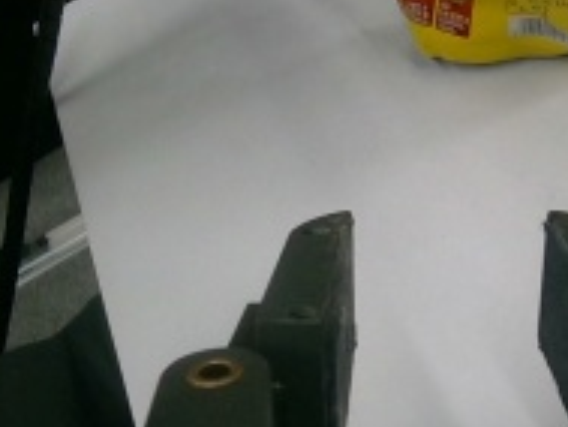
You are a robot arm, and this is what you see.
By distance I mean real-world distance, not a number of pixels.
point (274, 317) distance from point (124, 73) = 33 centimetres
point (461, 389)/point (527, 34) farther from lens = point (527, 34)
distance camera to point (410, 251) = 23 centimetres
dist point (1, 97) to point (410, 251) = 113 centimetres
